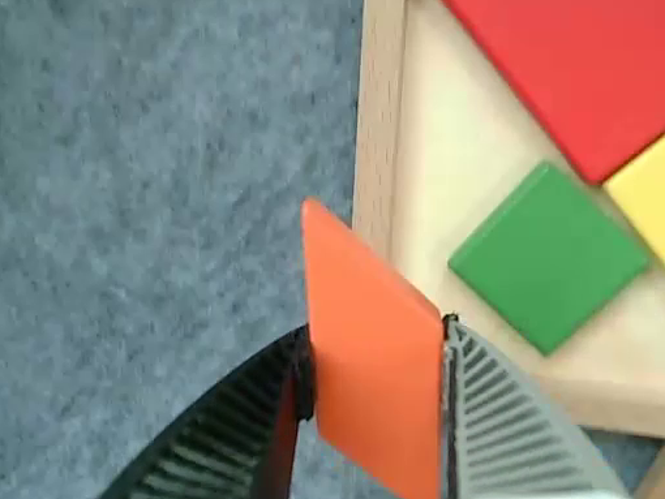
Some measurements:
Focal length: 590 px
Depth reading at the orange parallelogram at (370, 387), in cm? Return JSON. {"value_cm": 12.3}
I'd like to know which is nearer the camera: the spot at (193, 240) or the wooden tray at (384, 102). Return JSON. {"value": "wooden tray at (384, 102)"}
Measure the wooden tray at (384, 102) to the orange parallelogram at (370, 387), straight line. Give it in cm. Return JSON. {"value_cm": 6.9}
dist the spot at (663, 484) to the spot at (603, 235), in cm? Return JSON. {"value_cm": 7.4}
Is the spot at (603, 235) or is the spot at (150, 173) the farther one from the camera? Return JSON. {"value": "spot at (150, 173)"}
